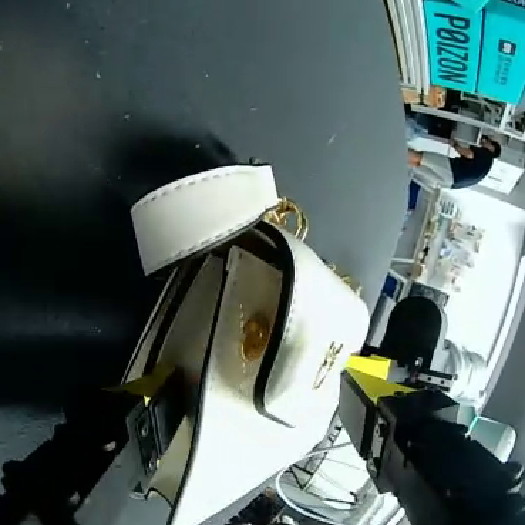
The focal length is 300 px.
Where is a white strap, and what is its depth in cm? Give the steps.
Location: (198, 209)
Edges: (188, 176), (217, 241)
Apparent size = √((217 − 188)² + (241 − 176)²) = 71 px
True size ≈ 2.0 cm
Depth = focal length × true size ÷ apparent size = 300 × 2.0 ÷ 71 = 8.5 cm
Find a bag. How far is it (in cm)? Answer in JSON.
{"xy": [258, 320], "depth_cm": 10.0}
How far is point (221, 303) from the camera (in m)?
0.098
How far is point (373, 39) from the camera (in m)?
0.202
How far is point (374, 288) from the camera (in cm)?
57.3
